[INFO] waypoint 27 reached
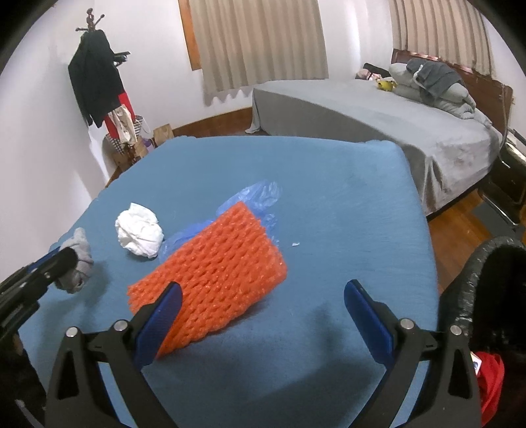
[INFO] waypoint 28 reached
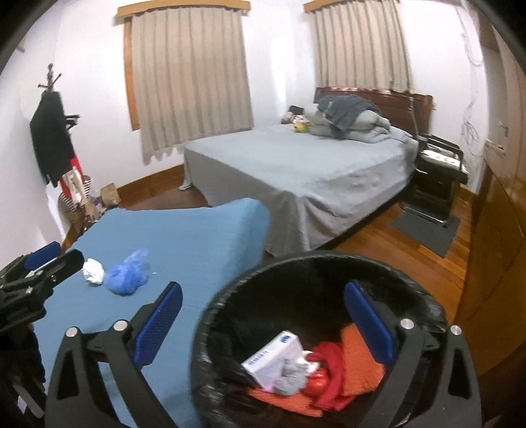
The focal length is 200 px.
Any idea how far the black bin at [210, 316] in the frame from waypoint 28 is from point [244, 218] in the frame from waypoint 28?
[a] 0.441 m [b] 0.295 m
b
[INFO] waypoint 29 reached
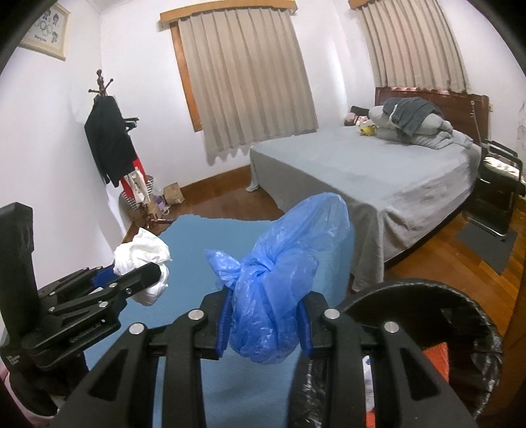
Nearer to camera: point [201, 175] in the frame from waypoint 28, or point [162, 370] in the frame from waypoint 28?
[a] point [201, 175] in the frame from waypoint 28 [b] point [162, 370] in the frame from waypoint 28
b
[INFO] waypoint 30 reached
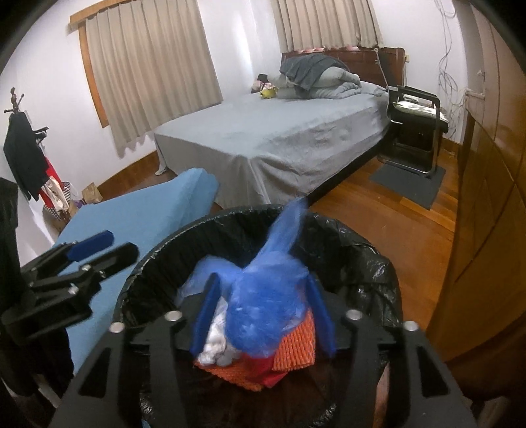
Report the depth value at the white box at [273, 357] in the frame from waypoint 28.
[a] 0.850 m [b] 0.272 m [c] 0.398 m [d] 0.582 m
b
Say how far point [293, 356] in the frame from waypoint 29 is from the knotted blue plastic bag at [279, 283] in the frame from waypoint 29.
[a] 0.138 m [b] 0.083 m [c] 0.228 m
c
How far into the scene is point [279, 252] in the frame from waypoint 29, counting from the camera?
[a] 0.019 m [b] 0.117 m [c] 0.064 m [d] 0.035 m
b
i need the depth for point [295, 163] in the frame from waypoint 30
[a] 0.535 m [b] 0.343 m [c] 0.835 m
c
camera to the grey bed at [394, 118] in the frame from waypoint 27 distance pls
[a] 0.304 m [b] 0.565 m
b
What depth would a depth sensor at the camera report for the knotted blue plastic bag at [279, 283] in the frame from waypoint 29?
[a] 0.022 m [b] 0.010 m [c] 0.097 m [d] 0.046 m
c
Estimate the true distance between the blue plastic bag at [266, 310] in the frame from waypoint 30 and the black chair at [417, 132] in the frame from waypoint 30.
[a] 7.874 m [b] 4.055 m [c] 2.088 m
c
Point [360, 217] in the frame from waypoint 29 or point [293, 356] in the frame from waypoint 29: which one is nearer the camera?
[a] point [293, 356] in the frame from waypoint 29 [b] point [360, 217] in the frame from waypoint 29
a
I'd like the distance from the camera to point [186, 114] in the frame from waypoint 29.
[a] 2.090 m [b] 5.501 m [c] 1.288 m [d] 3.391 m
a
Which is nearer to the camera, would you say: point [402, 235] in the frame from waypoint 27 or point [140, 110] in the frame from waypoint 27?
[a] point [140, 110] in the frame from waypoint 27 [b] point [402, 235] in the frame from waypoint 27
b
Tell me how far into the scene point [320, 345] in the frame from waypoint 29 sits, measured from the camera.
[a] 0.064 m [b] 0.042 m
a
